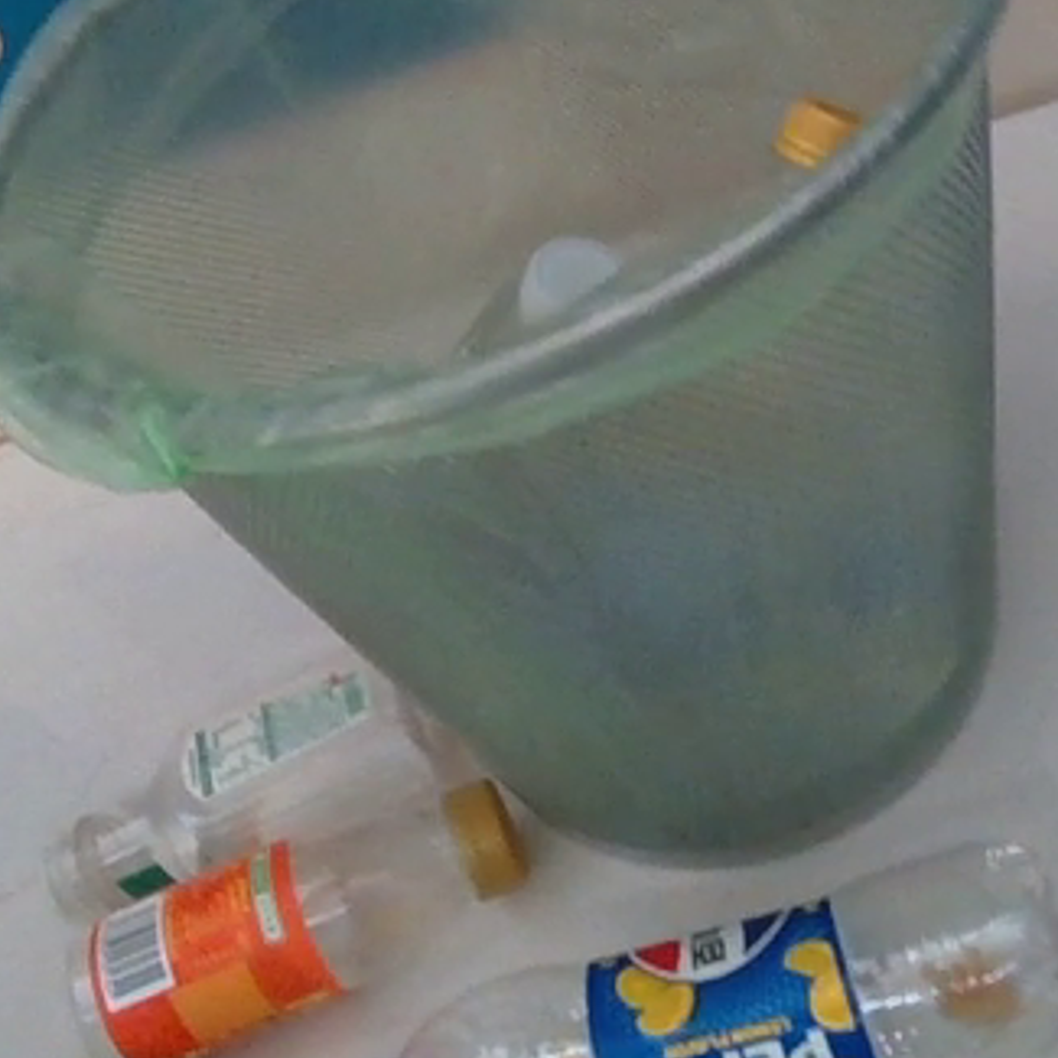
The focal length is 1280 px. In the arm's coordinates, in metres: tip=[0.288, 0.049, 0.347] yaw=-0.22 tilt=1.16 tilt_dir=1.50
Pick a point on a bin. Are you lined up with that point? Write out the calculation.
Bin: pixel (564, 372)
Where the gripper would land if lowered straight down: below the picture
Offset right in the picture ~ -0.022 m
Offset up in the picture ~ 0.123 m
Picture right, in the arm's axes = (cos(yaw), sin(yaw)) = (cos(-0.22), sin(-0.22)) = (0.976, -0.218)
Picture up, in the arm's axes = (-sin(yaw), cos(yaw)) = (0.218, 0.976)
Move = offset right * picture right + offset up * picture up = -0.022 * (0.976, -0.218) + 0.123 * (0.218, 0.976) = (0.005, 0.125) m
New position = tip + move = (0.288, 0.049) + (0.005, 0.125) = (0.293, 0.174) m
Distance to move = sqrt(0.005**2 + 0.125**2) = 0.125 m
Lined up (within 0.02 m)? 0.125 >= 0.02, so no
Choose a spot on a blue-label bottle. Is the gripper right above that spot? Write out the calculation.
Blue-label bottle: pixel (727, 1040)
Where the gripper would land if lowered straight down: below the picture
Offset right in the picture ~ -0.047 m
Offset up in the picture ~ 0.073 m
Picture right, in the arm's axes = (cos(yaw), sin(yaw)) = (cos(-0.22), sin(-0.22)) = (0.976, -0.218)
Picture up, in the arm's axes = (-sin(yaw), cos(yaw)) = (0.218, 0.976)
Move = offset right * picture right + offset up * picture up = -0.047 * (0.976, -0.218) + 0.073 * (0.218, 0.976) = (-0.030, 0.081) m
New position = tip + move = (0.288, 0.049) + (-0.030, 0.081) = (0.258, 0.130) m
Distance to move = sqrt((-0.030)**2 + 0.081**2) = 0.086 m
Lined up (within 0.02 m)? 0.086 >= 0.02, so no
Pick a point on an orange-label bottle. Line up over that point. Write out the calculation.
Orange-label bottle: pixel (222, 932)
Where the gripper would land if lowered straight down: below the picture
Offset right in the picture ~ -0.216 m
Offset up in the picture ~ 0.120 m
Picture right, in the arm's axes = (cos(yaw), sin(yaw)) = (cos(-0.22), sin(-0.22)) = (0.976, -0.218)
Picture up, in the arm's axes = (-sin(yaw), cos(yaw)) = (0.218, 0.976)
Move = offset right * picture right + offset up * picture up = -0.216 * (0.976, -0.218) + 0.120 * (0.218, 0.976) = (-0.185, 0.164) m
New position = tip + move = (0.288, 0.049) + (-0.185, 0.164) = (0.103, 0.213) m
Distance to move = sqrt((-0.185)**2 + 0.164**2) = 0.247 m
Already lined up (within 0.02 m)? 0.247 >= 0.02, so no
